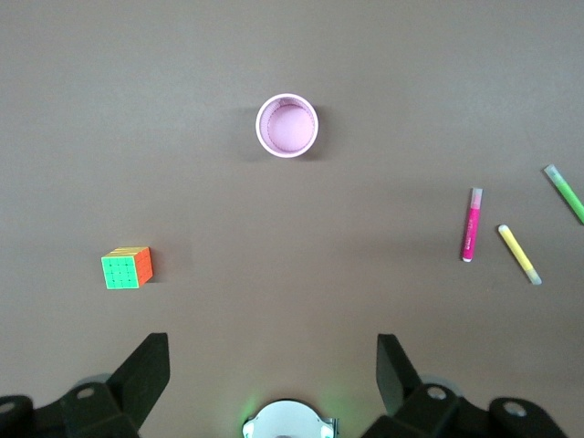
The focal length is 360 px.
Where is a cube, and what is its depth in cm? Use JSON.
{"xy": [126, 266], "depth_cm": 60.8}
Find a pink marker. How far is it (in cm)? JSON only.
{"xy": [477, 192], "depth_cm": 60.7}
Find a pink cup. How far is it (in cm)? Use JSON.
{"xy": [286, 122], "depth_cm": 59.3}
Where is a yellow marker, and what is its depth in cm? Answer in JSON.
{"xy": [505, 233], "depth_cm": 61.7}
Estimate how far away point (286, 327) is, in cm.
68.5
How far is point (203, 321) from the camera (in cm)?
69.1
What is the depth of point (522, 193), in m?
0.608
